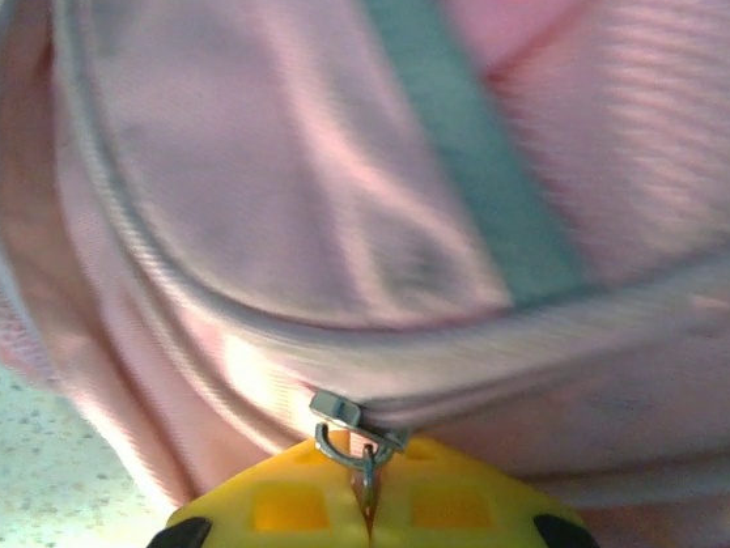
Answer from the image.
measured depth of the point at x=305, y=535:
6.3 cm.
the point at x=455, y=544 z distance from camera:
6.0 cm.
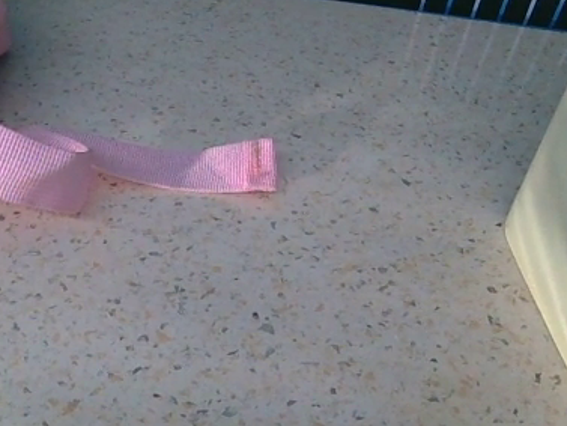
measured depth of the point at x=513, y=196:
27.8 cm.
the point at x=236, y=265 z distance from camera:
22.7 cm.
